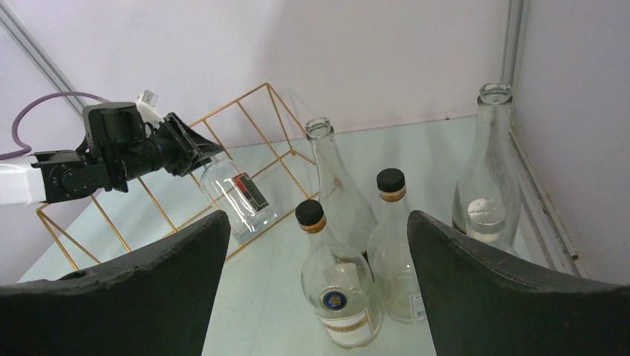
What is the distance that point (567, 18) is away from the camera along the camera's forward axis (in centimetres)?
49.2

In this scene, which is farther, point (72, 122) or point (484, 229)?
point (72, 122)

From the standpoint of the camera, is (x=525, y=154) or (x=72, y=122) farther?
(x=72, y=122)

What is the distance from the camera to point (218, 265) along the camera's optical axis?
0.13 metres

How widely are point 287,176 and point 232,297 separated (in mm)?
325

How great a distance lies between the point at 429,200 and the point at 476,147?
28.6cm

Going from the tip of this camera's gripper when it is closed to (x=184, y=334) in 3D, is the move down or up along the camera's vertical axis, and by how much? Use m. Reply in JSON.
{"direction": "down", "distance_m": 0.032}

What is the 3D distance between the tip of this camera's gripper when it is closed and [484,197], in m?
0.24

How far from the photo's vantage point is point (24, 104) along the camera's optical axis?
0.85 m

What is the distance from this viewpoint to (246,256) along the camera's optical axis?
64.1 centimetres

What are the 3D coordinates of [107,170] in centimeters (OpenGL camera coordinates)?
(-31.0, 1.1, -46.7)

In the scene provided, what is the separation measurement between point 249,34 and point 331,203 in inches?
21.57

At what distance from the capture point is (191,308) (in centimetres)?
10.7

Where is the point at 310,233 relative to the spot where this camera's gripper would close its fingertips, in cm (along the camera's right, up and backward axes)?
(-0.6, -3.9, -18.4)

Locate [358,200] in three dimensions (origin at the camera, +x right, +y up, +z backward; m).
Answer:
(0.054, -0.029, -0.427)

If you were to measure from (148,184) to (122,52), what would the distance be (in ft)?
1.21

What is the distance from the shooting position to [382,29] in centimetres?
71.4

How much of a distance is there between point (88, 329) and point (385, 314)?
48.2 cm

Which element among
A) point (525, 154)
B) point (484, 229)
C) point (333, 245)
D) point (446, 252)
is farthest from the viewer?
point (525, 154)

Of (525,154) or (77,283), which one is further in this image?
(525,154)

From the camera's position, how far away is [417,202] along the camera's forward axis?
63.2 cm

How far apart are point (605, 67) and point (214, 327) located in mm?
693

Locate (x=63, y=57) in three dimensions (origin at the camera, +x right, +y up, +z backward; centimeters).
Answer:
(-70.9, 33.8, -88.2)

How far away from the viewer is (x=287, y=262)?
0.60 m

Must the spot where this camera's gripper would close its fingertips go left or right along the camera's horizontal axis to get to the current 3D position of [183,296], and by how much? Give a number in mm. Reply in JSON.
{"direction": "left", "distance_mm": 42}

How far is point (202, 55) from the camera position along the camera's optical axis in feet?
2.69

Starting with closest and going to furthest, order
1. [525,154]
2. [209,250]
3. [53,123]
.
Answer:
[209,250], [525,154], [53,123]
